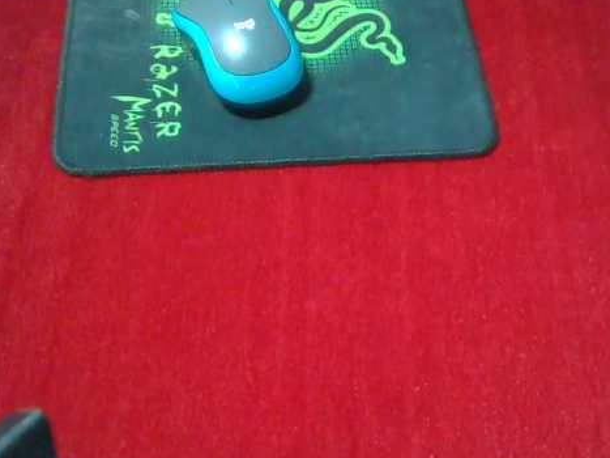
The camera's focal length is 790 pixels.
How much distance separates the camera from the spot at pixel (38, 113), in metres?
0.458 metres

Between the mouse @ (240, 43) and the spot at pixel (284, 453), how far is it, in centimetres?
22.0 centimetres

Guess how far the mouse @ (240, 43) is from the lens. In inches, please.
17.3 inches

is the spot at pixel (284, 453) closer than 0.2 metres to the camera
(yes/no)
no

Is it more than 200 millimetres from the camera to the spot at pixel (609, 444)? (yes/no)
yes

